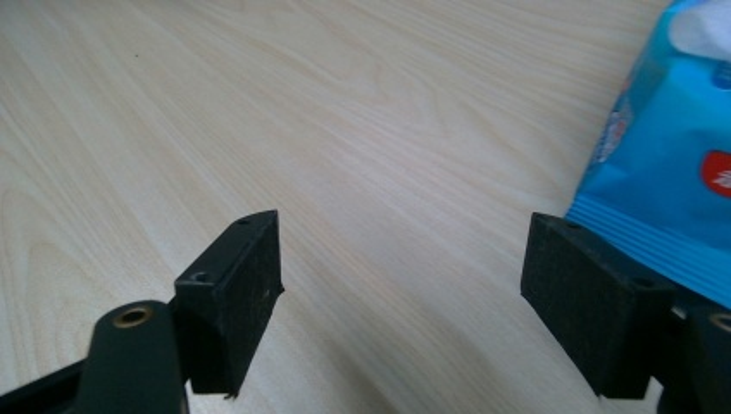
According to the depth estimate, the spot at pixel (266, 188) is 16.6 cm from the camera.
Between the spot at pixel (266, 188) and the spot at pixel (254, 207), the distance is 1.1 cm.
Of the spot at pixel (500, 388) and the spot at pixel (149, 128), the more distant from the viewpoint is the spot at pixel (149, 128).
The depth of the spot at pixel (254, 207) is 16.1 cm.
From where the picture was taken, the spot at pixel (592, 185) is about 11.8 cm away.
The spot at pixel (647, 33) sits 20.9 cm from the camera.
